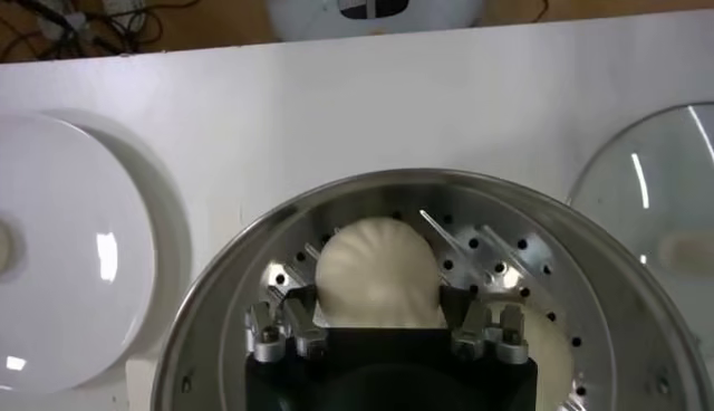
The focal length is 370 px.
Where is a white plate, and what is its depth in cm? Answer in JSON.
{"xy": [67, 257], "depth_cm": 43.0}
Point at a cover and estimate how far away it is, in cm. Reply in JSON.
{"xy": [658, 213], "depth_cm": 38.2}
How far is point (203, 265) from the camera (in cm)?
42.1
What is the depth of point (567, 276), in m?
0.244
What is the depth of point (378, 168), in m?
0.400
